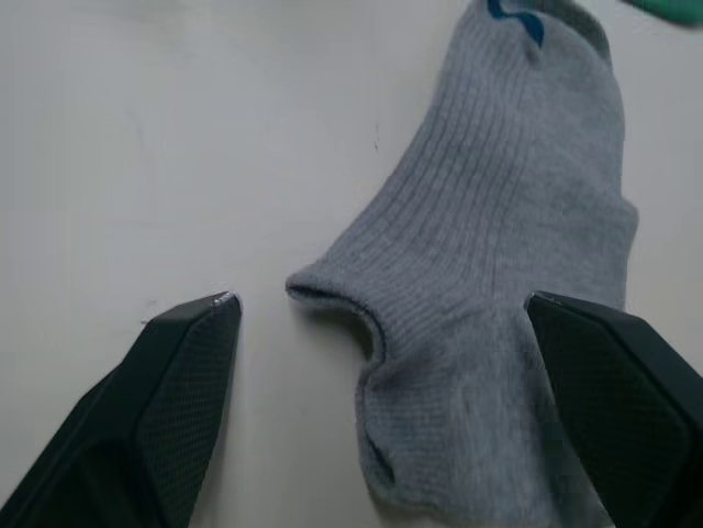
How far from the sock @ (504, 275) is the spot at (666, 372)?

5.5 cm

Next, the distance between the spot at (392, 399) and the spot at (224, 512).

4.0 cm

So how far is the spot at (481, 146) from the spot at (303, 339)?

7.9 cm

